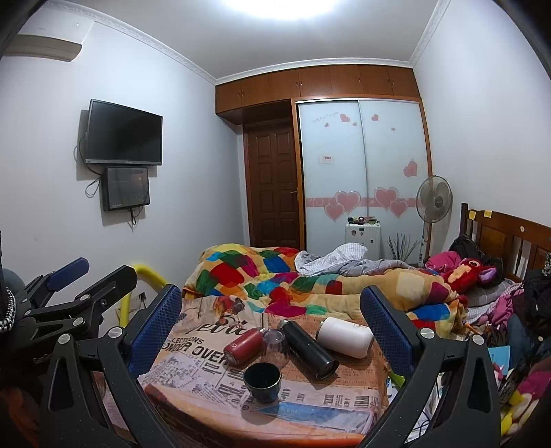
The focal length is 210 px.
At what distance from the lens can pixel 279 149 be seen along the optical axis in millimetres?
2837

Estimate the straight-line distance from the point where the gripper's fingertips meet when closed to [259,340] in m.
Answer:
0.425

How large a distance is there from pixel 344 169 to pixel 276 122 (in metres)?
1.323

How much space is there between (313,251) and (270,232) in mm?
922

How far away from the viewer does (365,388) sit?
31.9 centimetres

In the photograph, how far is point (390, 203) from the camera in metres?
1.973

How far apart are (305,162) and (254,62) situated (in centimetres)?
135.0

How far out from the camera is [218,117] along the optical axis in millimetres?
2439

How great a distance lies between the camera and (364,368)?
376mm

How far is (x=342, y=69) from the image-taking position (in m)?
1.804

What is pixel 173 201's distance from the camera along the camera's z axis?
5.774 ft

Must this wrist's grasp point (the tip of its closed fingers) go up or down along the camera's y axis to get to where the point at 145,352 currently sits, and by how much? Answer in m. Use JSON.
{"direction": "down", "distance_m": 0.024}

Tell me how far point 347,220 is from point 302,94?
1467 mm

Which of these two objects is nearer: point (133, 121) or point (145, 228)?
point (133, 121)

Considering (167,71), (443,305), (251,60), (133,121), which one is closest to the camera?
(443,305)

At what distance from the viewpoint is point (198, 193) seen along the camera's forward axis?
2.127 metres

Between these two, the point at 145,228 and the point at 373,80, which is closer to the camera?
the point at 145,228

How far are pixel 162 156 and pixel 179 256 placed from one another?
0.908 m

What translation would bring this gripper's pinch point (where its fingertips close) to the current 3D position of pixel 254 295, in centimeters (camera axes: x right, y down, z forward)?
(-7.0, 28.4, 84.7)

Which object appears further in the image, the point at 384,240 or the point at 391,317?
the point at 384,240

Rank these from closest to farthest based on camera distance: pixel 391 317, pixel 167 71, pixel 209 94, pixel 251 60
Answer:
pixel 391 317, pixel 167 71, pixel 251 60, pixel 209 94

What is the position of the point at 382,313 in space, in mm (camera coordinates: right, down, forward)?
(60, 45, 94)

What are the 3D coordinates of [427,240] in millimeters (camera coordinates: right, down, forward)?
(1630, 131, 1737)

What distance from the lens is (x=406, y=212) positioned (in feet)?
6.310

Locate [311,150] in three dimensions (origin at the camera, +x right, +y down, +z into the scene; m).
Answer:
(0.463, -0.835, 2.162)

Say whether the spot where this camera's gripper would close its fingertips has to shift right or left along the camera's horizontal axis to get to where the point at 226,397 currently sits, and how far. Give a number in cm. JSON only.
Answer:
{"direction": "left", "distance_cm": 9.2}

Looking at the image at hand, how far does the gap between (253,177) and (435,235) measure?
8.196 ft
